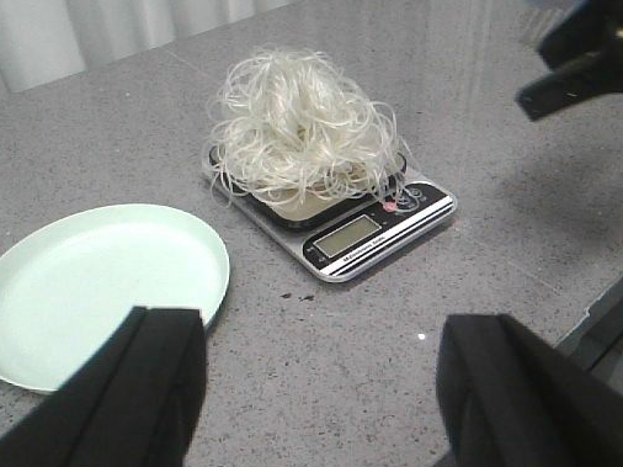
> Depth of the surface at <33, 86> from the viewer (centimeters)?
74.5 centimeters
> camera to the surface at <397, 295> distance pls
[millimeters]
455 millimeters
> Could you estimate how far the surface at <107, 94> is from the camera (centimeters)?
71.8 centimeters
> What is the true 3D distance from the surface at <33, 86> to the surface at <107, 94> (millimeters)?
102 millimeters
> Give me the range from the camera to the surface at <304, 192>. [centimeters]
48.9 centimeters
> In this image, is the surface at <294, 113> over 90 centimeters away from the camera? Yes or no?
no
